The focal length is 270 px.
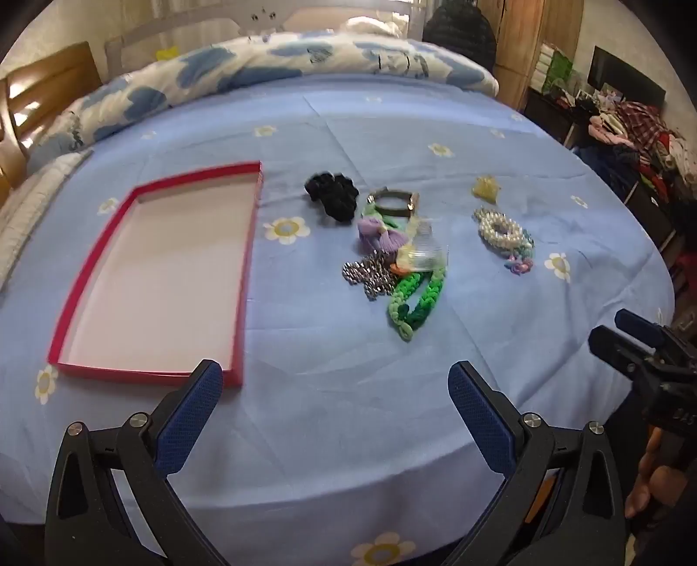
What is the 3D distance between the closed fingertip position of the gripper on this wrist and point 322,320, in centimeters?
9.9

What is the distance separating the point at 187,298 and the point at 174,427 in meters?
0.21

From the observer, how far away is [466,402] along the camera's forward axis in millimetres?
91

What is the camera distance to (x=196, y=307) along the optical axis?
9.34 inches

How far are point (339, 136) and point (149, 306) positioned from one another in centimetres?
52.1

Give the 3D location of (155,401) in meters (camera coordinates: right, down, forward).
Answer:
(-0.146, 0.092, 0.167)

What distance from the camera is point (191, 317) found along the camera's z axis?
0.751 feet

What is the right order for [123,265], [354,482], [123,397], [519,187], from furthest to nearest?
[519,187] → [123,265] → [123,397] → [354,482]

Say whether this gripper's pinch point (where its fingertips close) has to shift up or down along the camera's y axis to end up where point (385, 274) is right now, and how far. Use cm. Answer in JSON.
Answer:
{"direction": "up", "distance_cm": 4.7}

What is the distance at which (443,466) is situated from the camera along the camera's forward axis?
0.14 metres

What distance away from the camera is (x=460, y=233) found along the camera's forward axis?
1.045ft

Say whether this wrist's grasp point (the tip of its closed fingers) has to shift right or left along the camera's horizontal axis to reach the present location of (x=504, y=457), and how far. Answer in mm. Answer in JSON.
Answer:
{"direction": "right", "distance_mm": 51}

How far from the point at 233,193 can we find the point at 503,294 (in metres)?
0.39

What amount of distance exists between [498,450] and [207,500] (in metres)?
0.17

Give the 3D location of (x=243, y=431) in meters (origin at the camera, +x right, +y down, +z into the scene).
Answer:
(-0.064, 0.100, 0.159)

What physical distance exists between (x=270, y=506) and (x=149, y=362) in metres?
0.16

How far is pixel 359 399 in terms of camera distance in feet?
0.58

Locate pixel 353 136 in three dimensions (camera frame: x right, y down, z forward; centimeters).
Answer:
(4.0, -34.5, 54.6)

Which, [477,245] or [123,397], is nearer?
[123,397]

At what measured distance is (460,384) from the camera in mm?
97

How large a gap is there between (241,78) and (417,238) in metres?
1.01

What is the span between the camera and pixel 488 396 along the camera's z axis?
0.258 feet

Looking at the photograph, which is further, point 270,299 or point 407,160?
point 407,160

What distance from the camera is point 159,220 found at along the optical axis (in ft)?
1.10

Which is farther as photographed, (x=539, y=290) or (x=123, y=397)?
(x=539, y=290)

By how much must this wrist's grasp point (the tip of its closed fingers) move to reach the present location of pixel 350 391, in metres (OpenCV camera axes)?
(0.011, 0.040, 0.052)

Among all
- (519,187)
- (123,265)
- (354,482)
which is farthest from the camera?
(519,187)
